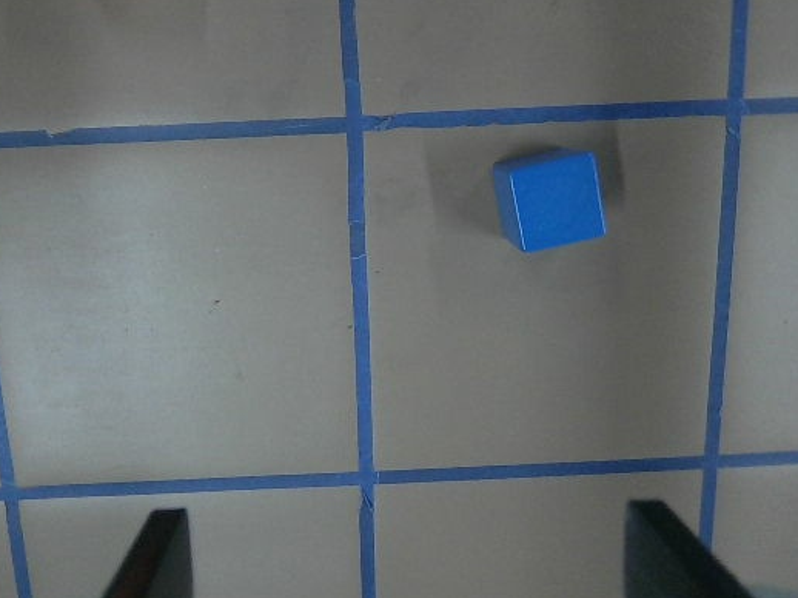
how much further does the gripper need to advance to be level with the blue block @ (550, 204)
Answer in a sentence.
Only counting the approach direction, the blue block @ (550, 204) is forward of the fingertip plane by 10.1 in.

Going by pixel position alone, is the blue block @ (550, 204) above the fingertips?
Yes.

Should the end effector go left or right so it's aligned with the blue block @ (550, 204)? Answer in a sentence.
The lateral correction needed for the blue block @ (550, 204) is to the right.

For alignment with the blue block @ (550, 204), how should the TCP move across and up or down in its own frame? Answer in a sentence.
It's 4.0 in to the right and 2.5 in up in the gripper's frame.

